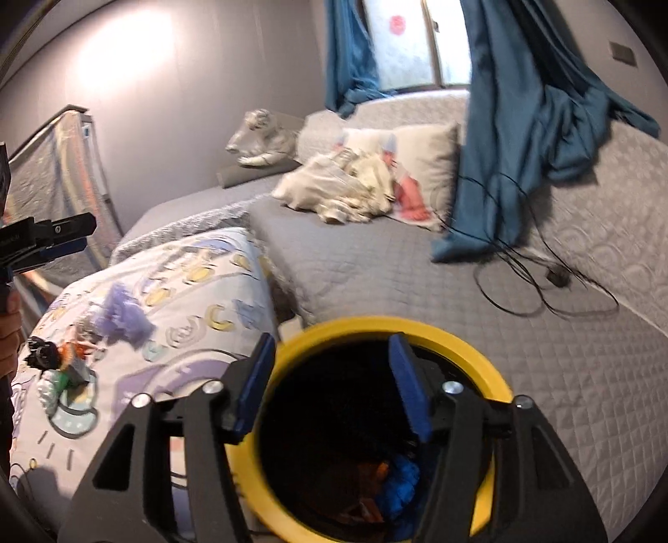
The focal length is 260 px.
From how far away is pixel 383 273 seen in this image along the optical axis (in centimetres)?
57.8

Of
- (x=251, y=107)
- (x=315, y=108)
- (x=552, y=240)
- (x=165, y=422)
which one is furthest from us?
(x=315, y=108)

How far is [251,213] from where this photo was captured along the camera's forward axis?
123.2 cm

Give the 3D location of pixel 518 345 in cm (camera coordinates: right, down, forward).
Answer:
(31.7, 12.7, 34.5)

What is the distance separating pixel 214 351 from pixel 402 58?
1990mm

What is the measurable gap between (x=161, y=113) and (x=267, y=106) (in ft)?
3.251

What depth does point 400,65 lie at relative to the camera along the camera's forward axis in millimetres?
1343

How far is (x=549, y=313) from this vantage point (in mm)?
388

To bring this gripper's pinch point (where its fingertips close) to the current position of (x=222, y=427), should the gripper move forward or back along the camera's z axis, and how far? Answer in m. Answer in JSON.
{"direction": "back", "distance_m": 0.067}

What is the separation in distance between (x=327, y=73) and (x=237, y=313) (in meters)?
1.817

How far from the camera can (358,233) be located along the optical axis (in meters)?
0.784

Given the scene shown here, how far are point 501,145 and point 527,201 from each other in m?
0.189

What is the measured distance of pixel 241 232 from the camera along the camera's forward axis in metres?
0.615

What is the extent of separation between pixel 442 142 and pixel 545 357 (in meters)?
0.690

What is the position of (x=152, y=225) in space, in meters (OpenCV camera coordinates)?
(-1.175, -0.298, 1.336)

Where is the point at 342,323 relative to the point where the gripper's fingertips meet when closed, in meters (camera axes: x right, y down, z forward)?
(0.009, 0.025, 0.172)

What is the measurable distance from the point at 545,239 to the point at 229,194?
68.52 inches

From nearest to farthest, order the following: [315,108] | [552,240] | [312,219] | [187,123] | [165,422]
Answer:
[165,422]
[552,240]
[312,219]
[187,123]
[315,108]

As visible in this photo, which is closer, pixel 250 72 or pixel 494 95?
pixel 494 95

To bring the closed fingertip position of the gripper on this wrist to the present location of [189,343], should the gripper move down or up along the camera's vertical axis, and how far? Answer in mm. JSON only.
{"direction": "down", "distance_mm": 52}

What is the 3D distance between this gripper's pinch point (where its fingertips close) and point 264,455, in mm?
159

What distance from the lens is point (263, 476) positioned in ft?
0.499

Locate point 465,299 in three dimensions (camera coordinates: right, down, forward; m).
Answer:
(0.265, 0.056, 0.469)

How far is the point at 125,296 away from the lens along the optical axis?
0.272 metres

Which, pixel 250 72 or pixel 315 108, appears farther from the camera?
pixel 315 108

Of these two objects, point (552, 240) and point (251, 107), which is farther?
point (251, 107)

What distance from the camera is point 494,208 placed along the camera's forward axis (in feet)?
2.060
